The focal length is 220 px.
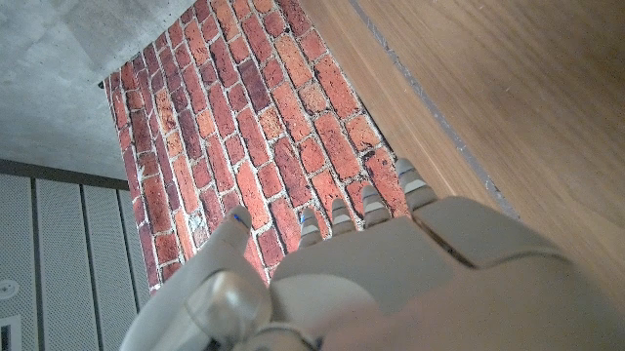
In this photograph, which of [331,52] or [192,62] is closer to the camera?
[331,52]

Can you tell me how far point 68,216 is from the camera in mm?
1198

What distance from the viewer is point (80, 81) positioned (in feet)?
3.083

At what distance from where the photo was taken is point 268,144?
62.2 centimetres

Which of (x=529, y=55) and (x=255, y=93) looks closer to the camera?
(x=529, y=55)

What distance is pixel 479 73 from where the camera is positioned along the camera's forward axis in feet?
0.535

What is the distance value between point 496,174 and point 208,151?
0.694m

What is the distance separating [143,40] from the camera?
35.96 inches

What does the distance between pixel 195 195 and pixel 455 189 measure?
670mm

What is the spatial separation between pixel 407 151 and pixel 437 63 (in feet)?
0.754

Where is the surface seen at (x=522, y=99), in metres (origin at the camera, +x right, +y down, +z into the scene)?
(0.140, -0.049, 0.141)

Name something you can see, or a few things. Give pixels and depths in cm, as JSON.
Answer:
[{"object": "brick wall", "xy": [283, 127], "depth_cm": 61.5}]

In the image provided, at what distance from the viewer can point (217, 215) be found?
2.092 feet

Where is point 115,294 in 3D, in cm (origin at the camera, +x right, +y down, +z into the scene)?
(-107.4, 58.7, 121.5)

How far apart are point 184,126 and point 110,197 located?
1.133 metres

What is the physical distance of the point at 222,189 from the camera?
2.122 feet

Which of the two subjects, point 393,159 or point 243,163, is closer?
point 393,159

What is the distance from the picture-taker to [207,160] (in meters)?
0.683
